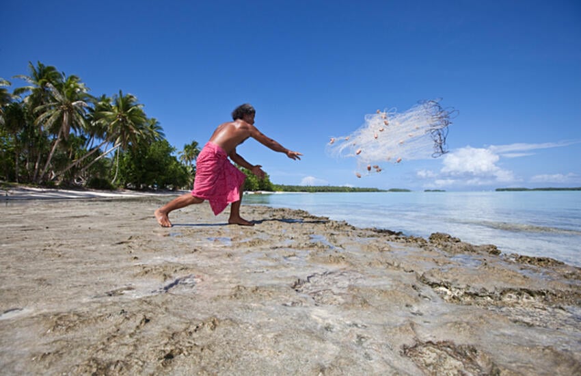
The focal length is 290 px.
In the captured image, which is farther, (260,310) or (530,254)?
(530,254)

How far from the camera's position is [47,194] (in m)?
21.8

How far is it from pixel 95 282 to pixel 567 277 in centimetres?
396

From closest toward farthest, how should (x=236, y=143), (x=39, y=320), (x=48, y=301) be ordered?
(x=39, y=320), (x=48, y=301), (x=236, y=143)

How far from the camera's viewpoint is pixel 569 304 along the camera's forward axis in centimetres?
197

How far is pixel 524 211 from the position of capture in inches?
484

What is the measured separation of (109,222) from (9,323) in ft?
15.2

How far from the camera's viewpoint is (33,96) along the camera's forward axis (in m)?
27.5

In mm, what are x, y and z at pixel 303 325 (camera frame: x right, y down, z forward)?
(66, 684, 1450)

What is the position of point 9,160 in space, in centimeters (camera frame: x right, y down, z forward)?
(-2771, -267, 2883)

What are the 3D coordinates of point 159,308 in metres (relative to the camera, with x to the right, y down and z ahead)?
(-0.71, 0.65, 1.58)

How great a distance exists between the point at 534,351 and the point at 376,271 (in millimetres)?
1372

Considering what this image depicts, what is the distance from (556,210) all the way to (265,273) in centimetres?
1535

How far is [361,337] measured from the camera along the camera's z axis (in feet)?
4.42

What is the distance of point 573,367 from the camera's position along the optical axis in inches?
45.5

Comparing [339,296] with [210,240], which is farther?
[210,240]

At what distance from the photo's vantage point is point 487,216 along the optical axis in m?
10.4

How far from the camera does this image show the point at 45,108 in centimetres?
2739

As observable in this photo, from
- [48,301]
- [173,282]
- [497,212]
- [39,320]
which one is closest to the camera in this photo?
[39,320]

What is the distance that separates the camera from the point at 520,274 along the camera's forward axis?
2635mm

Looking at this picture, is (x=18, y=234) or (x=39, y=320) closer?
(x=39, y=320)

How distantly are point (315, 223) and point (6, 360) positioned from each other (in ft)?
19.4

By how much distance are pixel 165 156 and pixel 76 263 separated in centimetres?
4493
